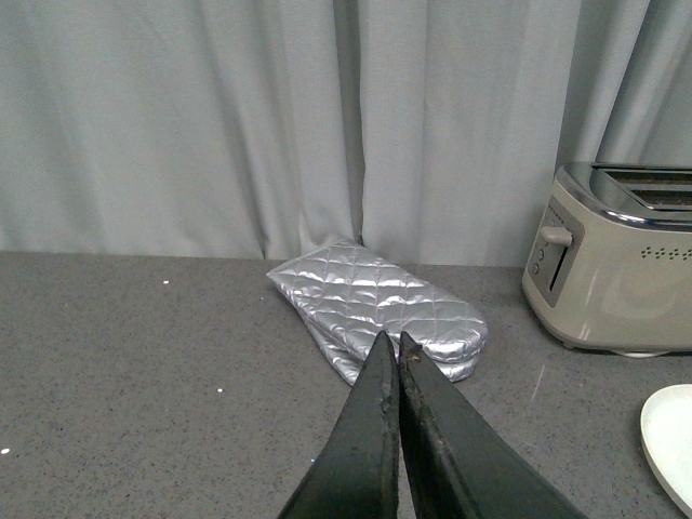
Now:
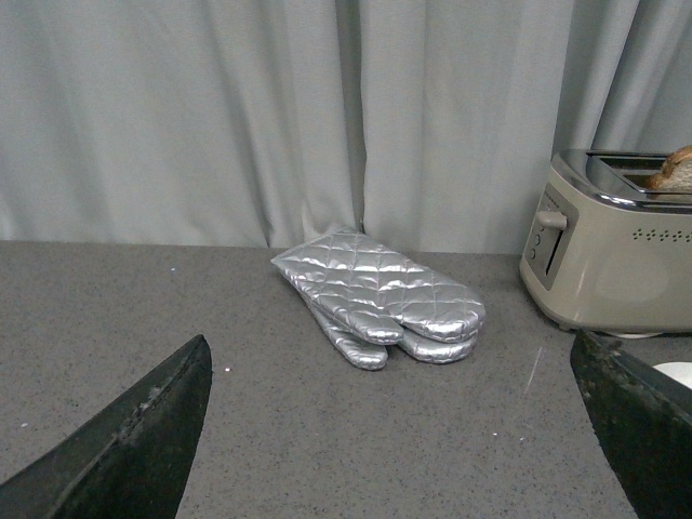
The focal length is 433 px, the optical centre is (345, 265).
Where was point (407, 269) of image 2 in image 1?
[406, 284]
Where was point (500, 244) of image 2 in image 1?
[501, 257]
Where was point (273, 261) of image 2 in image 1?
[268, 274]
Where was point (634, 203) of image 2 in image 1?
[642, 221]
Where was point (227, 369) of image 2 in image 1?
[220, 389]
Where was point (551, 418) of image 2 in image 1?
[557, 444]
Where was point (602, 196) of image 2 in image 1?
[609, 212]
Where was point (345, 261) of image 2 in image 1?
[343, 274]
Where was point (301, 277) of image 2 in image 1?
[297, 292]
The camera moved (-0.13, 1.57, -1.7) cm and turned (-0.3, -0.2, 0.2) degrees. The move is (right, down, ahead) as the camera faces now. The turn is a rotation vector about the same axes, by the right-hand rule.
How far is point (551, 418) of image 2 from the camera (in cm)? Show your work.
In image 1: (557, 444)
Lens distortion: small
Corrected for the turn = (557, 444) rotated by (0.3, 0.2, -0.2) degrees = (559, 441)
Disparity in y = 441 − 418 = 23 px
Pixels from centre = 441 − 265 = 176 px
Depth = (focal length × move down − pixels from centre × move ahead) ÷ disparity = (433 × 1.57 − 176 × (-1.7)) ÷ 23 = (679.81 − (-299.2)) ÷ 23 = 979.01 ÷ 23 = 42.6 cm
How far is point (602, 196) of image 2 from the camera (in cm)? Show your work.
In image 1: (609, 212)
Lens distortion: small
Corrected for the turn = (609, 212) rotated by (0.3, 0.2, -0.2) degrees = (611, 209)
Disparity in y = 209 − 196 = 13 px
Pixels from centre = 209 − 265 = -56 px
Depth = (focal length × move down − pixels from centre × move ahead) ÷ disparity = (433 × 1.57 − (-56) × (-1.7)) ÷ 13 = (679.81 − 95.2) ÷ 13 = 584.61 ÷ 13 = 45.0 cm
